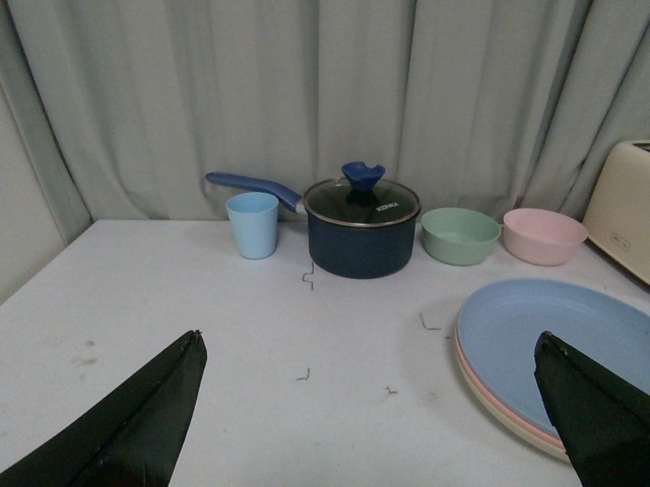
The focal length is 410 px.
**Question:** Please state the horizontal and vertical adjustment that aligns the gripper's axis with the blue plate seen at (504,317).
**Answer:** Right by 20.8 cm; down by 24.5 cm

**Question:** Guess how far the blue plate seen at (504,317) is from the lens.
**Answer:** Around 48.7 cm

